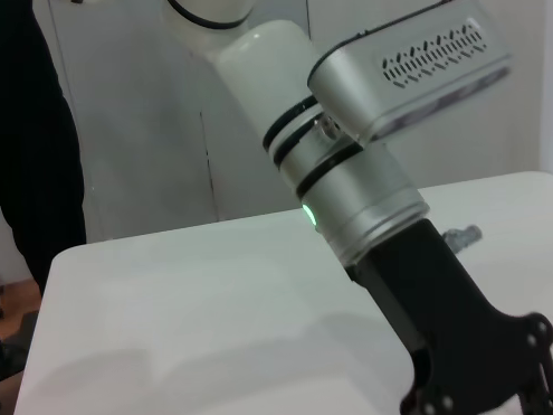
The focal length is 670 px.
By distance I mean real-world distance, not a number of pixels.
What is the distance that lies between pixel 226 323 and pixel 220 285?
64 mm

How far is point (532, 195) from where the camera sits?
0.749 metres

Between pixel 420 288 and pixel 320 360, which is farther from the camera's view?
pixel 320 360

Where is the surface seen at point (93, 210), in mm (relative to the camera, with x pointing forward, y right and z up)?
(1935, -521, -9)

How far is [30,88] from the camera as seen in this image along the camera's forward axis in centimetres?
129.8

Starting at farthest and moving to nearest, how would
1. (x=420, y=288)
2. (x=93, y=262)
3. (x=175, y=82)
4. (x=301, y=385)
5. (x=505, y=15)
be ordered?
(x=175, y=82) → (x=505, y=15) → (x=93, y=262) → (x=301, y=385) → (x=420, y=288)

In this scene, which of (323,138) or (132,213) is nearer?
(323,138)

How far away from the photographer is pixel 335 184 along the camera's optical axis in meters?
0.364

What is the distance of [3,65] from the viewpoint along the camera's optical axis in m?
1.224

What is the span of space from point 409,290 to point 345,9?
1.405 meters

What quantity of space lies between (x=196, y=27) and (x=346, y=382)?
10.38 inches

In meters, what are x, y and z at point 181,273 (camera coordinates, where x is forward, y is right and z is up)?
(0.653, -0.091, -0.063)

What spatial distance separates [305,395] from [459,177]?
2.980 feet

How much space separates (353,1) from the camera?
1.597 m

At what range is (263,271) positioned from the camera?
644 millimetres

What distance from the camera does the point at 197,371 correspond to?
510mm

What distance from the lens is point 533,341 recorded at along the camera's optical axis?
1.157 feet

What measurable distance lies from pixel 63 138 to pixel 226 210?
0.691 meters

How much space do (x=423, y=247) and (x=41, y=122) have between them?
1.138 metres

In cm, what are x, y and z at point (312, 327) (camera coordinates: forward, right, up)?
(55.0, 2.9, -9.7)

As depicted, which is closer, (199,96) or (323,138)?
(323,138)

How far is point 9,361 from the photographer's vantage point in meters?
1.670

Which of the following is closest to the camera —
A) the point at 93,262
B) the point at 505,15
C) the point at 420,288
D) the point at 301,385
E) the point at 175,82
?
the point at 420,288
